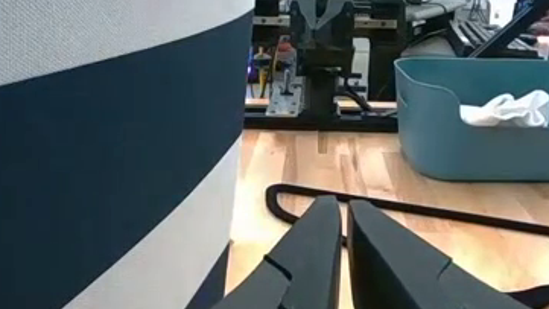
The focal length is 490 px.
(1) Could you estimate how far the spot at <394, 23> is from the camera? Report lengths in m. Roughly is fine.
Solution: 0.69 m.
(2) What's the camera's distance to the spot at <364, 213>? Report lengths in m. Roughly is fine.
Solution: 0.10 m.
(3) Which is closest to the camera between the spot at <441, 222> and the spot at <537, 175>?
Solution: The spot at <441, 222>.
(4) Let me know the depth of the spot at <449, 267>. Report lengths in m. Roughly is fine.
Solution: 0.07 m.
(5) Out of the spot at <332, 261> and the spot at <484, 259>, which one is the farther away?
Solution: The spot at <484, 259>.
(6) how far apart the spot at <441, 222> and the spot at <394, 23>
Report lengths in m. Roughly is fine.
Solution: 0.37 m.
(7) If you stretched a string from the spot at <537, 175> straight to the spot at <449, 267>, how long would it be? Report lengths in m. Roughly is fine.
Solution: 0.46 m.
